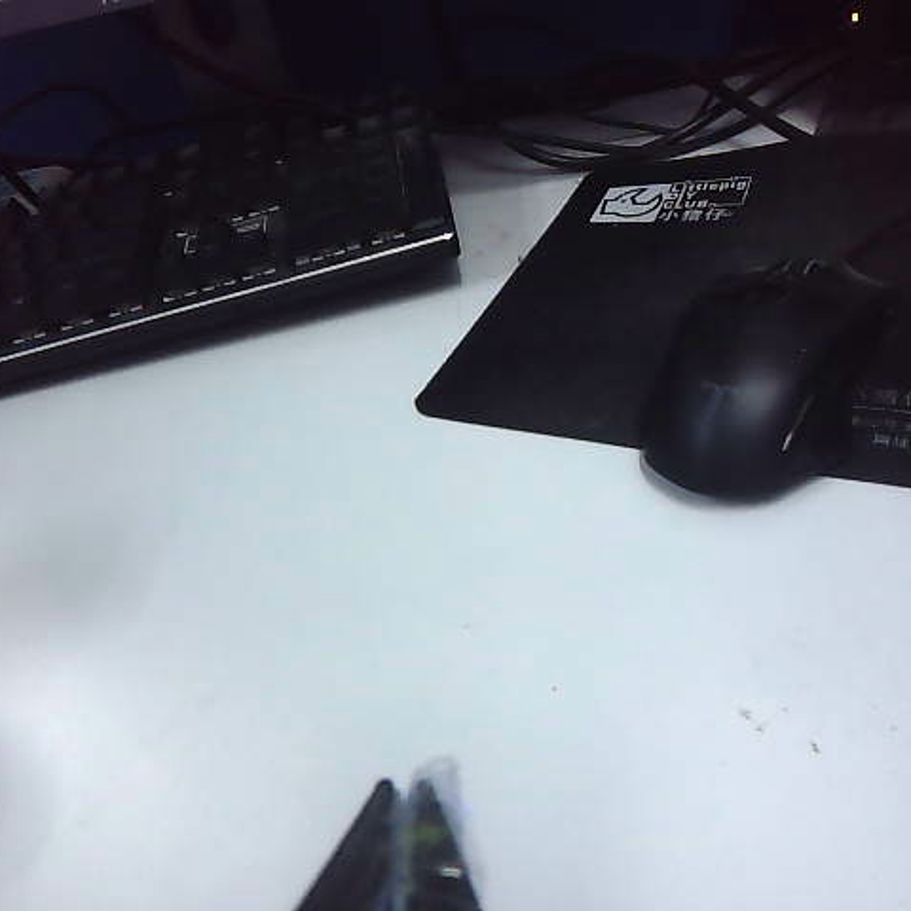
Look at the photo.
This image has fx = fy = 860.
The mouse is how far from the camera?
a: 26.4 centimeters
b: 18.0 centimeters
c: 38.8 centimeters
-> a
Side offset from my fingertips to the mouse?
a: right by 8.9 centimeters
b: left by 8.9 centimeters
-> a
